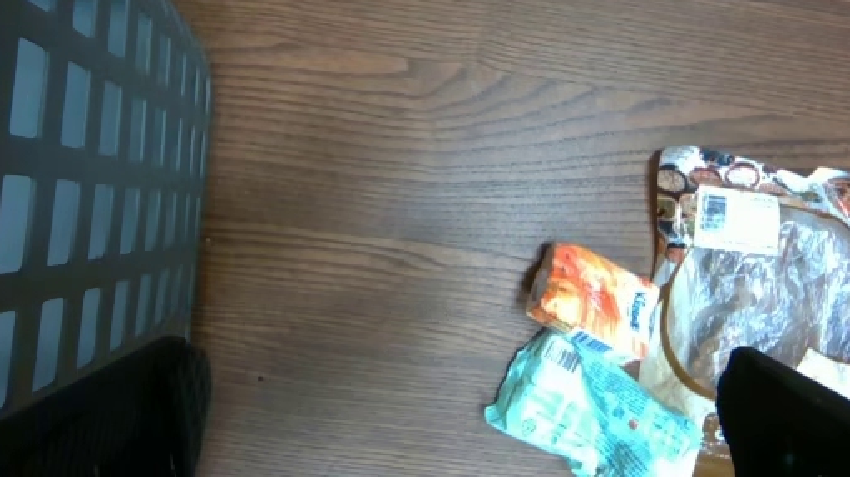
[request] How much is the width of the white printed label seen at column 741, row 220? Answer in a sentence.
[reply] The white printed label seen at column 741, row 220 is roughly 4.9 cm across.
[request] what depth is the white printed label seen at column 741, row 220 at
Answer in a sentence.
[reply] Seen from the camera, the white printed label seen at column 741, row 220 lies at a depth of 34.1 cm.
